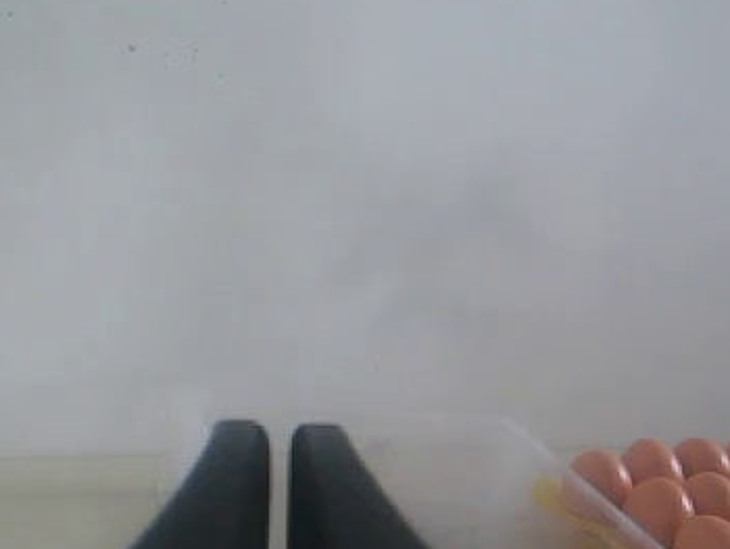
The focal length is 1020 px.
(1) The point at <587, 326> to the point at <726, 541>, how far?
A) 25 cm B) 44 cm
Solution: A)
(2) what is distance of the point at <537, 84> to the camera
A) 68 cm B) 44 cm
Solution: A)
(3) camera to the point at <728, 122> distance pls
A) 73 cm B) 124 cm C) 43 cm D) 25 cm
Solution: A)
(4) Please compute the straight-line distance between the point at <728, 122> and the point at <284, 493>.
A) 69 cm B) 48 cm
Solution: A)
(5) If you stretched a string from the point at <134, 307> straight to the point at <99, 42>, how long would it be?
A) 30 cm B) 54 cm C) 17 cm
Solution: C)
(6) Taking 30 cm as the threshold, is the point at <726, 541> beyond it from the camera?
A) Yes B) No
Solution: A)
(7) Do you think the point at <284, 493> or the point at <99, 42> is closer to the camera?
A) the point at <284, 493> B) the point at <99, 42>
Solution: A)
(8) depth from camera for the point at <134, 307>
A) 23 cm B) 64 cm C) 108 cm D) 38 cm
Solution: B)
